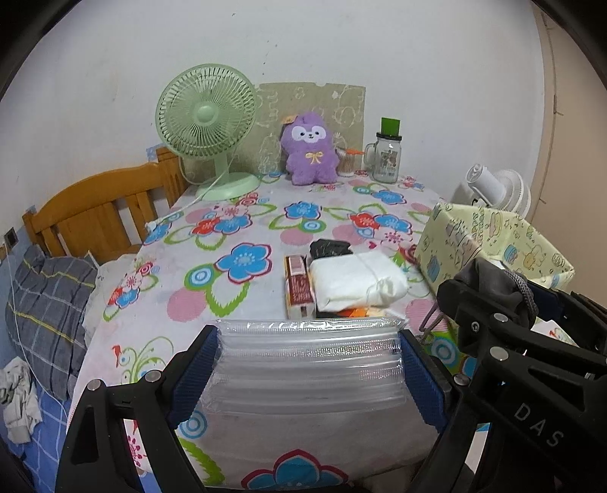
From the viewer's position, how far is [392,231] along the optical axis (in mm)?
387

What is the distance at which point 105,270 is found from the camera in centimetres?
46.7

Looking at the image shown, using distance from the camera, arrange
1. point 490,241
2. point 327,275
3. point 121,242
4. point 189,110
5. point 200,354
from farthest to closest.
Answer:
1. point 121,242
2. point 189,110
3. point 490,241
4. point 327,275
5. point 200,354

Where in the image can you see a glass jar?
(387, 159)

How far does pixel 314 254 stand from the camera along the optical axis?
28.4 centimetres

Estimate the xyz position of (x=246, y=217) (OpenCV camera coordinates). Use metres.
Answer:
(-0.116, -0.093, 0.436)

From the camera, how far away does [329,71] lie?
498mm

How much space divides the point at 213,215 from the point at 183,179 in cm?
29.6

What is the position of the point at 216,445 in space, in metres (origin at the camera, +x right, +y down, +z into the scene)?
(-0.073, 0.146, 0.137)

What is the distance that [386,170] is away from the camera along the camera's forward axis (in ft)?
1.881

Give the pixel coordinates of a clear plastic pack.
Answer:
[309,363]

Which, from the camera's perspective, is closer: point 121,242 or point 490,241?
point 490,241

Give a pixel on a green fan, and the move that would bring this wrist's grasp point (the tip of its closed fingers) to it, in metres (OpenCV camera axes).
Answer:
(207,126), offset (-0.192, -0.307, 0.238)

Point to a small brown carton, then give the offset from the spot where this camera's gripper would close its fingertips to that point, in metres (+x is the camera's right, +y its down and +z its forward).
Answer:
(299, 291), offset (-0.006, -0.011, 0.077)

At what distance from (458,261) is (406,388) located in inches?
6.76

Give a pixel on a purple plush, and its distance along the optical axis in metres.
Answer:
[309,150], 0.535 metres

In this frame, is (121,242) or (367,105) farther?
(121,242)

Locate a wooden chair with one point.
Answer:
(94, 219)

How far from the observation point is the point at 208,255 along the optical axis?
33.9cm

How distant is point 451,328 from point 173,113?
0.581 meters

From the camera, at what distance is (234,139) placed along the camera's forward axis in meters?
0.429

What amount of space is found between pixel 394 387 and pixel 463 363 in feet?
0.521

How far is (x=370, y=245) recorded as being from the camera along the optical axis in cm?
35.4
